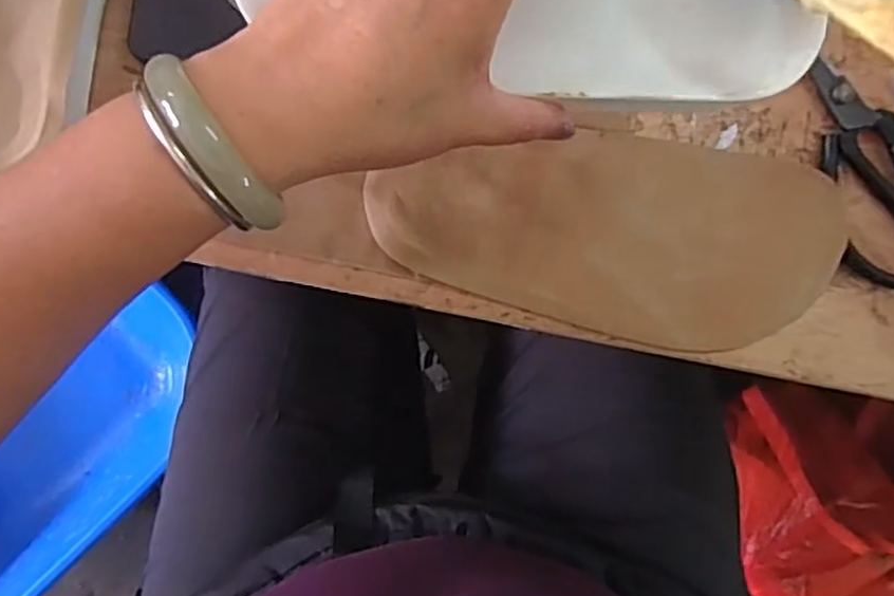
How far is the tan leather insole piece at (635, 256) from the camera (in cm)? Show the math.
Edge pixels: (363, 201), (836, 271)
Real span ≈ 25.2 cm
Span in the image = √((836 − 363)² + (271 − 201)²) = 478 px
Focal length ≈ 730 px
Depth = focal length × real span ÷ span in the image = 730 × 25.2 ÷ 478 = 38.5 cm
